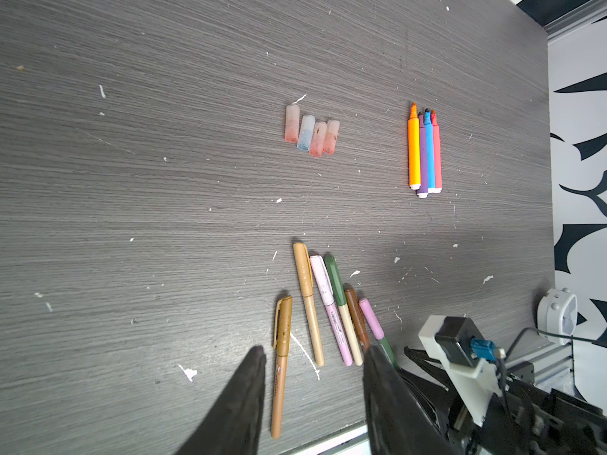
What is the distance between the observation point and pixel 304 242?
301 millimetres

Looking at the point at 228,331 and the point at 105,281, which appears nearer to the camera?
the point at 105,281

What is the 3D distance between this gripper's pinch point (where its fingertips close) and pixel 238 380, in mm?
30

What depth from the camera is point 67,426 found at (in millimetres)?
214

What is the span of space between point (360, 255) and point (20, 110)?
34.4 centimetres

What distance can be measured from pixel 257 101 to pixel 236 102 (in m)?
0.02

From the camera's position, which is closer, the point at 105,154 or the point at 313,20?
the point at 105,154

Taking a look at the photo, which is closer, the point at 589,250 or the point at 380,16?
the point at 380,16

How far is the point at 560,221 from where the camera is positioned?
0.63 meters

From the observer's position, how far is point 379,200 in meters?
0.35

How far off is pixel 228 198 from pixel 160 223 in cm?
6.5

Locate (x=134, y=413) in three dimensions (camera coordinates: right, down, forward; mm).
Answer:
(-146, 150, 232)

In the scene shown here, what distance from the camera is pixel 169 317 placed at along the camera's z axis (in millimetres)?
243

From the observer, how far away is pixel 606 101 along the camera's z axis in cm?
54.9

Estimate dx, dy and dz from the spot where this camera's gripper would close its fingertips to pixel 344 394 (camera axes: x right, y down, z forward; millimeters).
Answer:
(49, 148, 229)

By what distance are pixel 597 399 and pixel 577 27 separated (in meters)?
0.84

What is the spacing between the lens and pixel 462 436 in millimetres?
249

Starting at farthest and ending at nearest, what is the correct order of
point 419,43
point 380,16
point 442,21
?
point 442,21 → point 419,43 → point 380,16

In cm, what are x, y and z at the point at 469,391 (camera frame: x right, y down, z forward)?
(16.4, 15.1, 25.1)

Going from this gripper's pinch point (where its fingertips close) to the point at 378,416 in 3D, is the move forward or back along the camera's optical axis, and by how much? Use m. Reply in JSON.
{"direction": "back", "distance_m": 0.020}

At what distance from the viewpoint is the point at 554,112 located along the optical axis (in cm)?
63.2

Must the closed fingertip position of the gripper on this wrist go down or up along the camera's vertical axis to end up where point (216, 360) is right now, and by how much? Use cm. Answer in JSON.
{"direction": "down", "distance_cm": 7.5}

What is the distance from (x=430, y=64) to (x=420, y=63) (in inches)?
1.06

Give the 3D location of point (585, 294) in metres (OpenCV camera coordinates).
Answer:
(0.674, 0.150, 0.587)

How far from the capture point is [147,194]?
23.4 cm

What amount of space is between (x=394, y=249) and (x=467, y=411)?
18.4 centimetres

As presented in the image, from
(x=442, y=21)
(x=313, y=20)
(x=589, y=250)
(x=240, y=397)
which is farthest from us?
(x=589, y=250)
